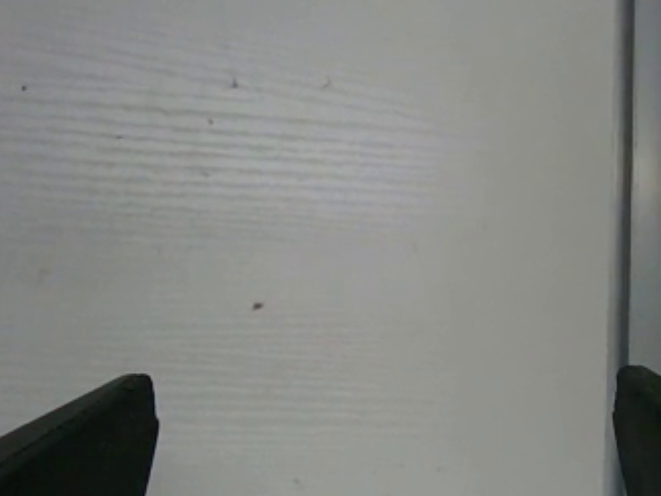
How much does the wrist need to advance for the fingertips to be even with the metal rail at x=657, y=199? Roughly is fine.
roughly 21 cm
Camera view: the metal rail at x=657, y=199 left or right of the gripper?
right
